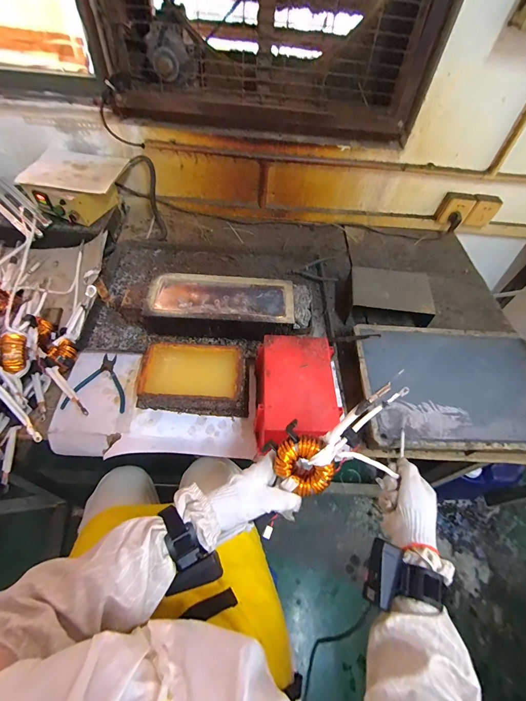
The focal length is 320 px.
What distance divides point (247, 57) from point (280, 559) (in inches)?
64.59

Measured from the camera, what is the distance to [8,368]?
61.5cm

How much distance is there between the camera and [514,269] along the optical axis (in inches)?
51.51

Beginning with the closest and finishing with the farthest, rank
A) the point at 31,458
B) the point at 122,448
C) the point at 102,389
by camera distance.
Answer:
1. the point at 122,448
2. the point at 102,389
3. the point at 31,458

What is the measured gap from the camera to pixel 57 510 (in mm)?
1038

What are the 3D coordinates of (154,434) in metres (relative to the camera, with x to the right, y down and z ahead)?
(-0.215, 0.166, 0.630)

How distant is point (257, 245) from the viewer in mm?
1061

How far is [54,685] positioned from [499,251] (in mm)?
1667

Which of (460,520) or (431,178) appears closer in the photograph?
(431,178)

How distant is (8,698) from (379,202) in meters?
1.28

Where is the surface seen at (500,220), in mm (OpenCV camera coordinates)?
(851, -469, 1142)

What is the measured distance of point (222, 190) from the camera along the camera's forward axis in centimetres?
107.6

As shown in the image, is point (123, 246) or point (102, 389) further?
point (123, 246)

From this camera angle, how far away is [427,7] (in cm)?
72.2

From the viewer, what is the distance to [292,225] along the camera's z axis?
3.647 ft

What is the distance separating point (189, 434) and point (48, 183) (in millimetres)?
804

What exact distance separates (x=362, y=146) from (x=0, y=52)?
1002 millimetres

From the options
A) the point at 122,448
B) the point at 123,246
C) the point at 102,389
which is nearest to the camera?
the point at 122,448

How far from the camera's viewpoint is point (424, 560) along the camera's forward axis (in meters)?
0.40

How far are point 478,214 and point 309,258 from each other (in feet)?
2.05

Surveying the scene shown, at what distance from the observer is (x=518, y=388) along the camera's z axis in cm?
75.2

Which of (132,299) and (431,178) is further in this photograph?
(431,178)

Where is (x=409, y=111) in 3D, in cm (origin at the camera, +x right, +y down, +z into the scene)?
(41.0, -67.1, 89.2)
